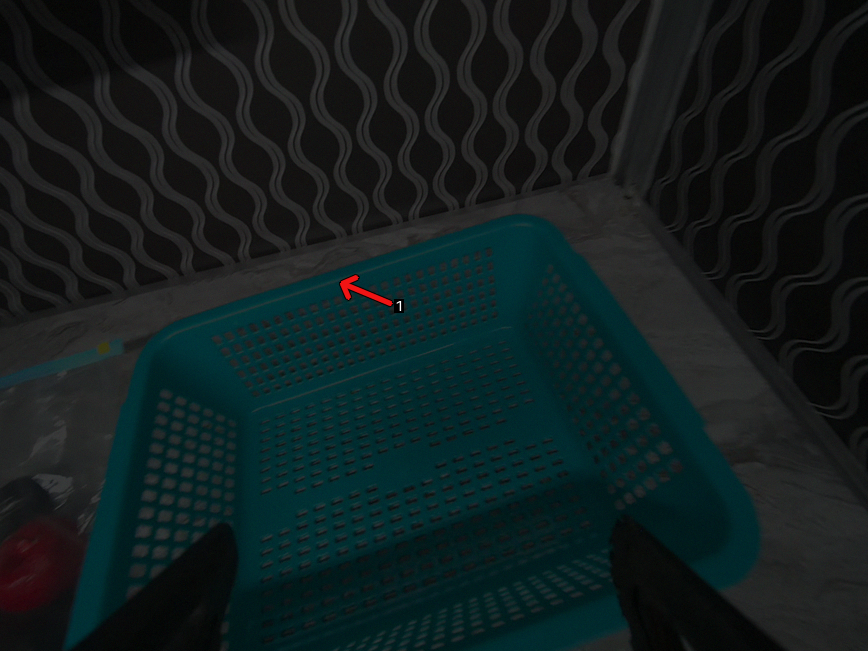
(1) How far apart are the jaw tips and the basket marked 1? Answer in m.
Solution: 0.246 m, roughly.
